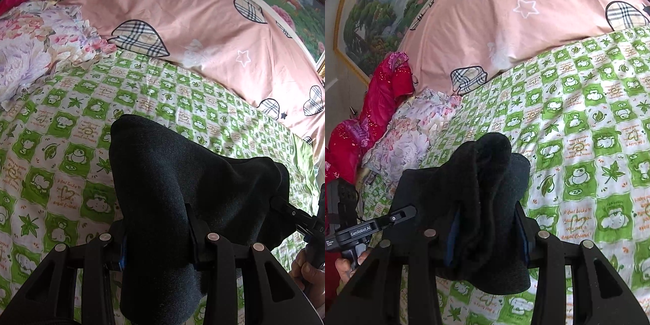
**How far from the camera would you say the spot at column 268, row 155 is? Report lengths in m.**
Relative to the camera, the spot at column 268, row 155 sits at a depth of 0.412 meters.

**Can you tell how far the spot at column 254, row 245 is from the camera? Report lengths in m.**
Relative to the camera, the spot at column 254, row 245 sits at a depth of 0.065 meters.

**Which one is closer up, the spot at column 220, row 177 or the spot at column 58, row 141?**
Between the spot at column 220, row 177 and the spot at column 58, row 141, the one more in the foreground is the spot at column 220, row 177.

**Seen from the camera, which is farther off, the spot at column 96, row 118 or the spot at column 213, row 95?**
Measured from the camera, the farther of the spot at column 96, row 118 and the spot at column 213, row 95 is the spot at column 213, row 95.

